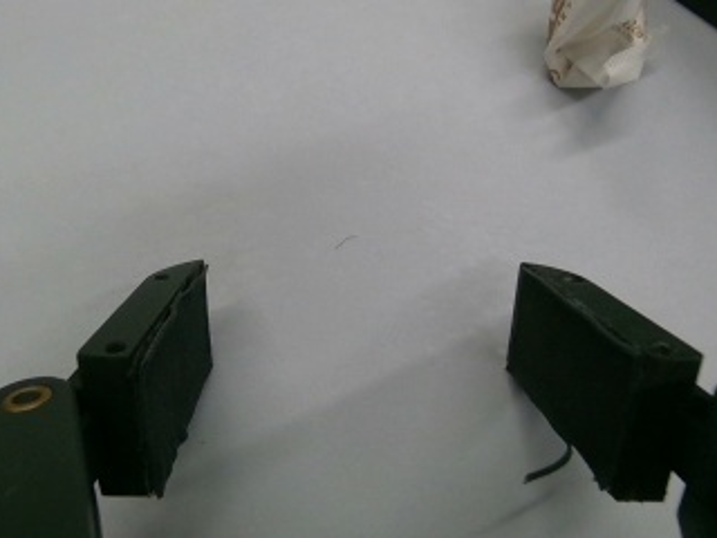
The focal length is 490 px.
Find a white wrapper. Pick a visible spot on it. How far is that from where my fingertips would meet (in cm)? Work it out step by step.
Where the fingertips would meet: pixel (359, 301), depth ≈ 11.4 cm
White wrapper: pixel (597, 50), depth ≈ 12.9 cm
Ahead = object depth − fingertip depth = 12.9 − 11.4 = 1.5 cm
Right of the fingertips ≈ 6.5 cm
Down from the fingertips ≈ -6.6 cm
Distance = √(ahead² + right² + down²) = √(1.5² + 6.5² + (-6.6)²) = 9.4 cm
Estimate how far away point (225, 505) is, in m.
0.093
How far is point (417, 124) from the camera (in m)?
0.137
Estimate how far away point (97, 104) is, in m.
0.139
